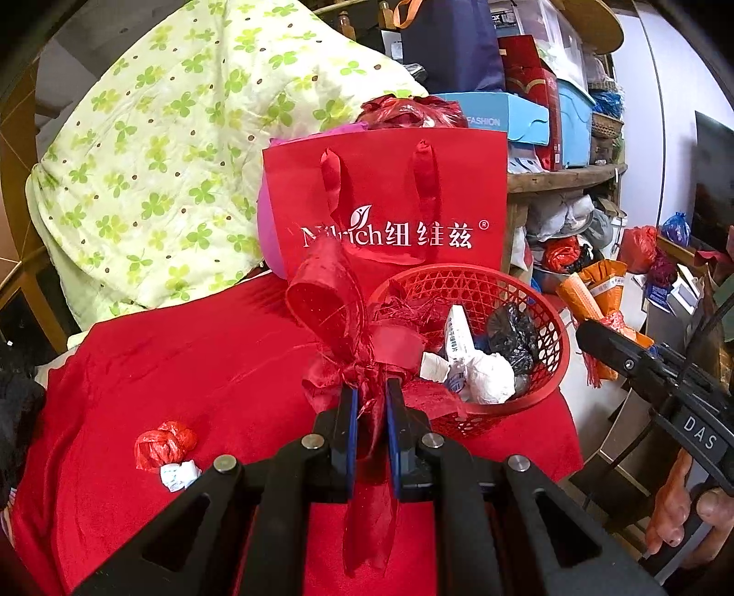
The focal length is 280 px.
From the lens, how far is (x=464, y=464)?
67mm

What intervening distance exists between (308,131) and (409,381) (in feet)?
2.267

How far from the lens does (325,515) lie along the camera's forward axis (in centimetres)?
25.0

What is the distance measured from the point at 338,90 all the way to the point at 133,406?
808 millimetres

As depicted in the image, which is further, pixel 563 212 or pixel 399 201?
pixel 563 212

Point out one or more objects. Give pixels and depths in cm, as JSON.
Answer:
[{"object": "red ribbon bow", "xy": [342, 330], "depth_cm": 10.1}, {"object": "small white scrap", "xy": [179, 475], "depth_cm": 26.5}, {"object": "white crumpled wad", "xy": [489, 378], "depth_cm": 25.9}, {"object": "red paper bag", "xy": [390, 202], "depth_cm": 35.3}, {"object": "crumpled black bag", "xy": [514, 335], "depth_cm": 29.8}, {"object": "white tube", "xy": [459, 335], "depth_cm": 33.6}]

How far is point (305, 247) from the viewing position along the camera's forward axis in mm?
426

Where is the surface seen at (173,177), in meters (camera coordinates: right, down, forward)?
(-0.675, -0.477, 0.724)

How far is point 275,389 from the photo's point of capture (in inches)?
16.15

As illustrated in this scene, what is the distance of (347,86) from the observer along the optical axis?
0.476m

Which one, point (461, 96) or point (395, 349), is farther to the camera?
point (461, 96)

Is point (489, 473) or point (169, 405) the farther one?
point (169, 405)

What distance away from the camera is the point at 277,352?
475 mm

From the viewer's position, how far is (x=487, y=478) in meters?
0.064

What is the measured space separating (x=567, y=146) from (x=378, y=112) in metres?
0.668

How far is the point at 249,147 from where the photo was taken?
66.1 cm

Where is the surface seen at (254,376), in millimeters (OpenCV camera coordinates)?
(-187, 104, 437)

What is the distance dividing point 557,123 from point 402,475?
87.8 centimetres
